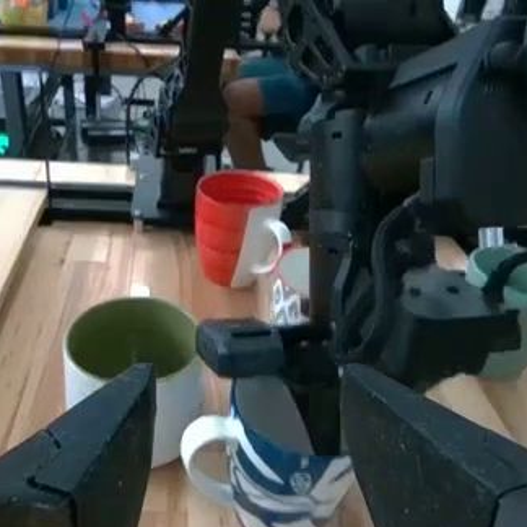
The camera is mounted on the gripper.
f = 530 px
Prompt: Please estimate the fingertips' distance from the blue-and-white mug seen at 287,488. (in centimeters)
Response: 19.7

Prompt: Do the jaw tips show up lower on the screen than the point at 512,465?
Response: no

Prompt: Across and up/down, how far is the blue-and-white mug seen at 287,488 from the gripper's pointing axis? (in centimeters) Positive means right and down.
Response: [3.2, 13.9]

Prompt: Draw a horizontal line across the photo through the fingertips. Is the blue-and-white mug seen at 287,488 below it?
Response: yes

